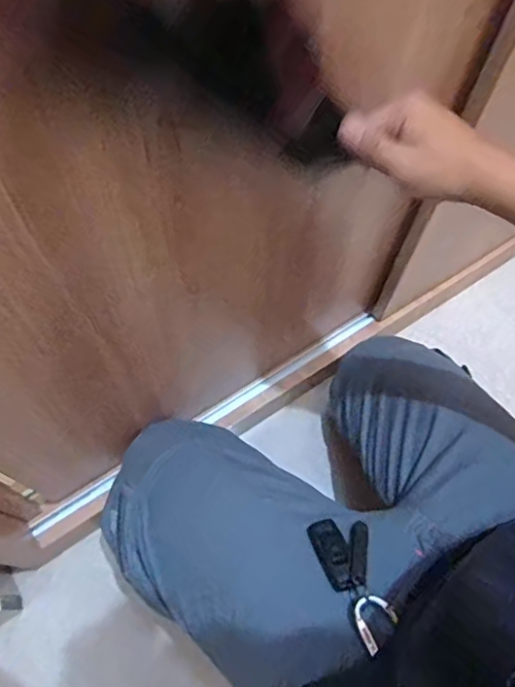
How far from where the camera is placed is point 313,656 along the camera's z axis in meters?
0.466

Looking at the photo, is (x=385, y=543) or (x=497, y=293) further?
(x=497, y=293)

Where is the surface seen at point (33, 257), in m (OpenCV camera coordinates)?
(-0.140, -0.054, 0.346)

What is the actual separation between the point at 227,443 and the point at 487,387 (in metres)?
0.483

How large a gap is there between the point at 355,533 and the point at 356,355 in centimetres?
31.3

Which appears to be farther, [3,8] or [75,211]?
[75,211]

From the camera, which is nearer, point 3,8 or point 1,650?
point 3,8

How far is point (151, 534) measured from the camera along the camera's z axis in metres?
0.581

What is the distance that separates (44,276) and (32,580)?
0.543 m

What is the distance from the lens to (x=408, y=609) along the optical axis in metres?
0.451

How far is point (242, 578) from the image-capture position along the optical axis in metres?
0.535

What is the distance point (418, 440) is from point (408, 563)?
178 mm

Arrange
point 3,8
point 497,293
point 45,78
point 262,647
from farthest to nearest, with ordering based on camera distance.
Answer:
point 497,293 → point 262,647 → point 45,78 → point 3,8

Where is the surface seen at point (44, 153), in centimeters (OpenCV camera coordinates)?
(-11.3, -10.0, 29.4)

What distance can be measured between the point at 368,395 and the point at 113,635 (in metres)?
0.468

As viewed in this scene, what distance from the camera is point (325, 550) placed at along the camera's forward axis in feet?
1.650

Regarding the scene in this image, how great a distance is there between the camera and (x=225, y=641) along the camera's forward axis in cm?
50.7

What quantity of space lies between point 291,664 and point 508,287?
0.683m

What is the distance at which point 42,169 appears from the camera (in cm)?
30.2

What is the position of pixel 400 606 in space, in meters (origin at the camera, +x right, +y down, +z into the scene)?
(0.121, 0.222, 0.457)

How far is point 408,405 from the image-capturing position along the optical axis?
0.663m

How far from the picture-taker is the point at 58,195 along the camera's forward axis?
0.324 metres

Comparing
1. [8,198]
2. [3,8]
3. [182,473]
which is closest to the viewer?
[3,8]
